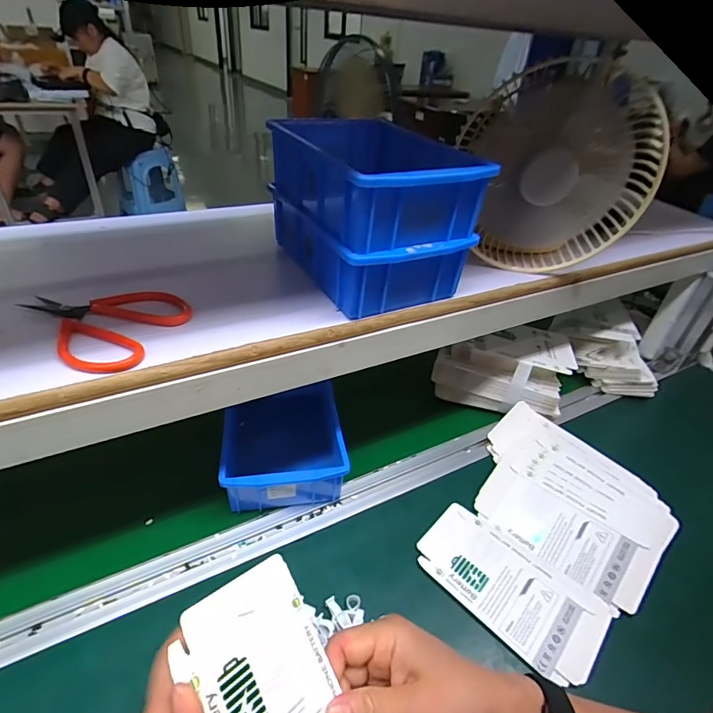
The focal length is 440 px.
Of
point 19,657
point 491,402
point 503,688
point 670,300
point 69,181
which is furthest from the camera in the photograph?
point 69,181

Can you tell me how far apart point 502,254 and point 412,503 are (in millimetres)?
307

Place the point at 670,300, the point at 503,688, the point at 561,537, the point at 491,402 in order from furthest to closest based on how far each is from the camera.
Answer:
the point at 670,300 > the point at 491,402 > the point at 561,537 > the point at 503,688

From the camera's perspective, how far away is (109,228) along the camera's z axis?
0.486 metres

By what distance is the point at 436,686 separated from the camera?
27.2 cm

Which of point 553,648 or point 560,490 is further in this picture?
point 560,490

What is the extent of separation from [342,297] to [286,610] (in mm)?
238

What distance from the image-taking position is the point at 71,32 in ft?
6.875

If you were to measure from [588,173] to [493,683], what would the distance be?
470 millimetres

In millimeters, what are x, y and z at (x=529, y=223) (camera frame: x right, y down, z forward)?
(199, -153, 501)

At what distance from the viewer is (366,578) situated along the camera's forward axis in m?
0.426

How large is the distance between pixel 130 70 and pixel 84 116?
0.334 metres

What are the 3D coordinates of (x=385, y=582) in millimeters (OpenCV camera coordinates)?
(28, 221, 428)

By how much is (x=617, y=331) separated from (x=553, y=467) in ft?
0.962

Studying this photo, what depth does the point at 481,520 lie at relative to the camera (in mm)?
485

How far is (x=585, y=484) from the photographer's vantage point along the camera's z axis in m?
0.498

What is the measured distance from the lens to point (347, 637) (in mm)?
293

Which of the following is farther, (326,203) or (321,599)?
(321,599)

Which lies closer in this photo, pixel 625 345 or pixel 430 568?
pixel 430 568

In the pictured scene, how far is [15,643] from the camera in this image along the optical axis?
1.205 ft

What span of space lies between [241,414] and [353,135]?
1.191 feet

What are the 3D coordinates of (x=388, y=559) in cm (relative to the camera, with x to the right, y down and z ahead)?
(3.2, 20.8, 44.7)

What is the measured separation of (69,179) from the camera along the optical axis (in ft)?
7.433
